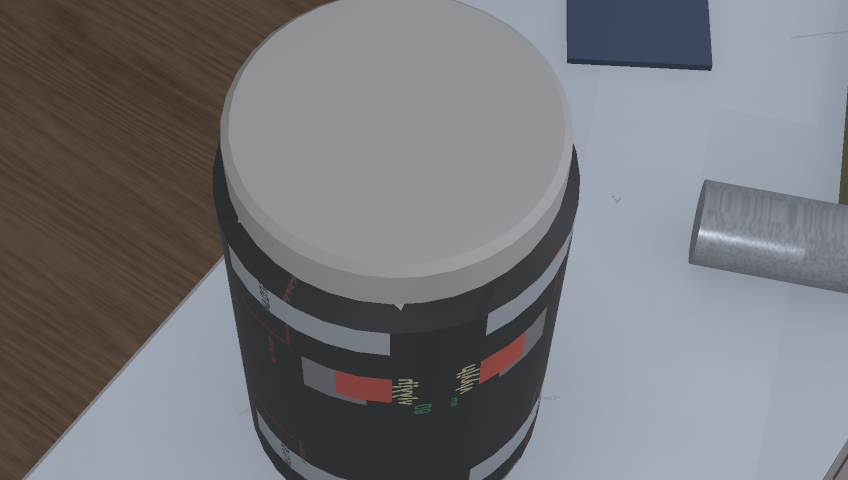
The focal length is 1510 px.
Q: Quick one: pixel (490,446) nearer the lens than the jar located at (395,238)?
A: no
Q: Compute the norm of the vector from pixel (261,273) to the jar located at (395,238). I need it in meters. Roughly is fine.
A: 0.03
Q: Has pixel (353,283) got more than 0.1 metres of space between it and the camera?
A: yes
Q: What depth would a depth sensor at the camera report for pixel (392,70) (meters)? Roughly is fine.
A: 0.34
